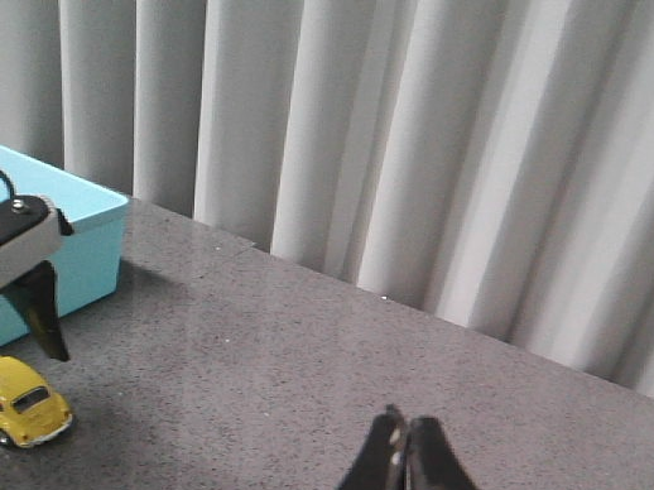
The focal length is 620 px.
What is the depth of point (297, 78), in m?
0.692
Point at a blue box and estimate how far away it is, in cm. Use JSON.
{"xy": [85, 262], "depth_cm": 57.4}
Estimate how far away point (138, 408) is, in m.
0.507
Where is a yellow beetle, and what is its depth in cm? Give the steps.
Pixel: (34, 413)
Edges: (36, 371), (36, 443)
Apparent span = 443 - 371 = 72 px
True span ≈ 5.3 cm
Depth = focal length * true span / apparent span = 620 * 5.3 / 72 = 45.6 cm
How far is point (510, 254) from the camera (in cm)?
69.8
